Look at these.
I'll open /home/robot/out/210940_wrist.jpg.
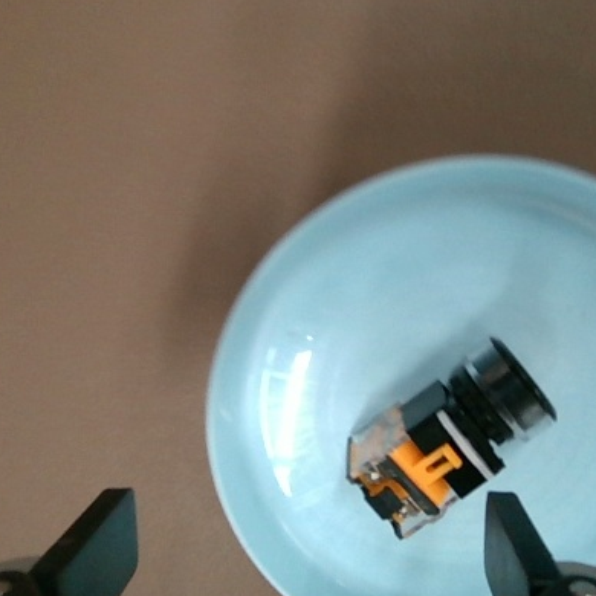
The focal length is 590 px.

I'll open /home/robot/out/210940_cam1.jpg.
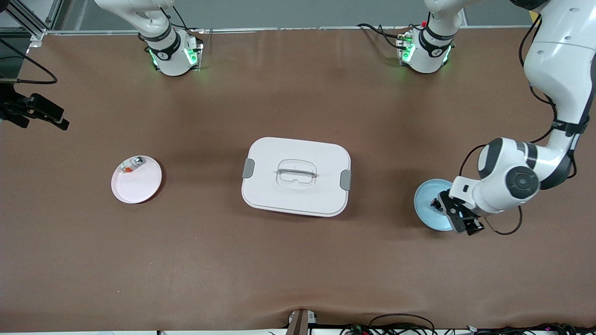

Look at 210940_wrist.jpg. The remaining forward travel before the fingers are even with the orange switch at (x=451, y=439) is 1 inch.
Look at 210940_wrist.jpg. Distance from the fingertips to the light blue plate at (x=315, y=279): 3 inches.
